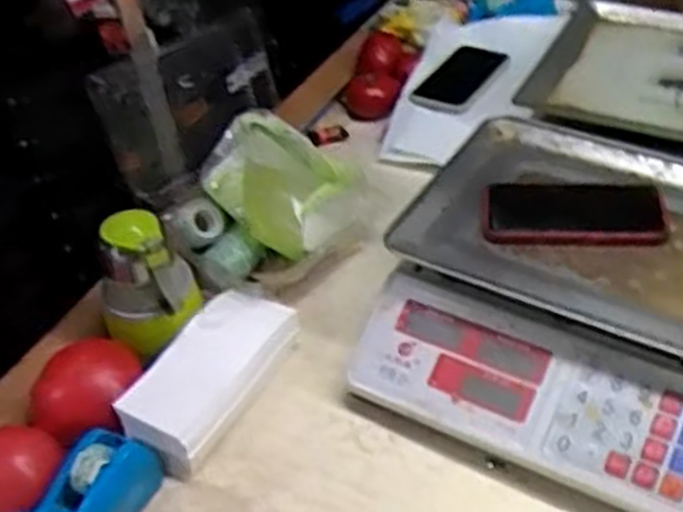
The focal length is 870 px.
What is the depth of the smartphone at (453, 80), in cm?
109.4
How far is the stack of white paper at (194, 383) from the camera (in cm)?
75.3
